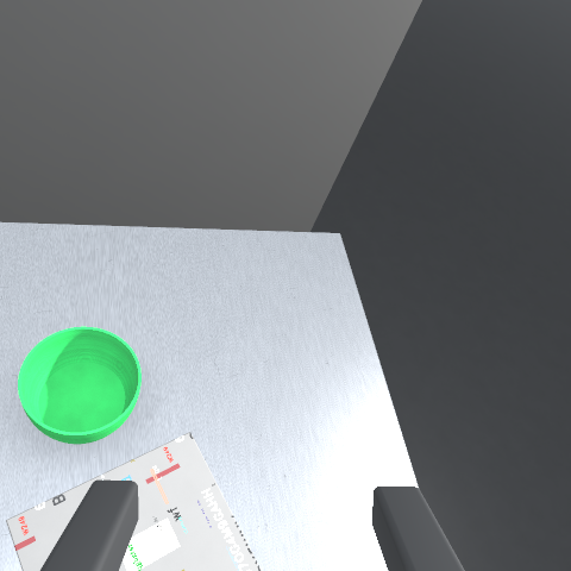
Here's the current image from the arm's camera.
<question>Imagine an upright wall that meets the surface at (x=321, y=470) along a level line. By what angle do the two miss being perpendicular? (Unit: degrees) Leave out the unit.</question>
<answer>0</answer>
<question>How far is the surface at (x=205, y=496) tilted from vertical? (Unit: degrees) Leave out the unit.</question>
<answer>90</answer>
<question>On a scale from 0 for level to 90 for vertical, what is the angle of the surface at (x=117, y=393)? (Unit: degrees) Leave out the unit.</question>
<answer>1</answer>
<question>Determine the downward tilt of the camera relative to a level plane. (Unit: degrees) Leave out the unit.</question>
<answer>51</answer>
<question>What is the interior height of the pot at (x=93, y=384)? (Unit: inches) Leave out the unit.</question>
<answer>2.0</answer>
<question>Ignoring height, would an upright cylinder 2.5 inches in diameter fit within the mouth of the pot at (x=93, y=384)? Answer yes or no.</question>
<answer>yes</answer>
